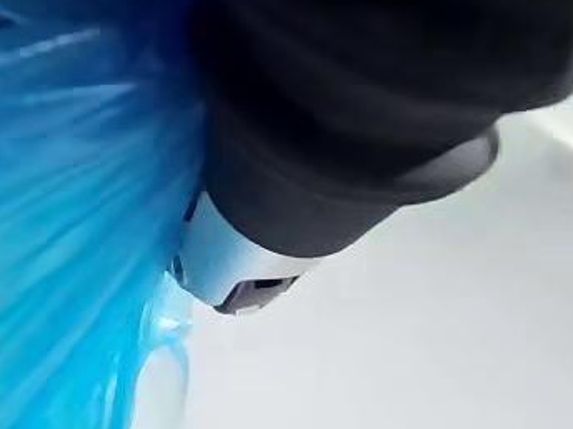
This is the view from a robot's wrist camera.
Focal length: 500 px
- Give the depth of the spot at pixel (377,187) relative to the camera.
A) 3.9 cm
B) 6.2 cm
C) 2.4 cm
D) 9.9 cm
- D
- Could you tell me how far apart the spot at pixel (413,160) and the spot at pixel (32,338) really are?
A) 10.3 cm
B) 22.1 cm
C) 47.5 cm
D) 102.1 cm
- A
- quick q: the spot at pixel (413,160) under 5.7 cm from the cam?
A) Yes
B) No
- B
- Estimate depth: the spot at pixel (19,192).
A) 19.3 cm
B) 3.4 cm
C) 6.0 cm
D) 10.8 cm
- D
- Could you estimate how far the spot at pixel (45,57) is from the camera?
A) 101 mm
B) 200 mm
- A
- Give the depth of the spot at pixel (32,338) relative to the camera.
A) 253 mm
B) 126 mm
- B
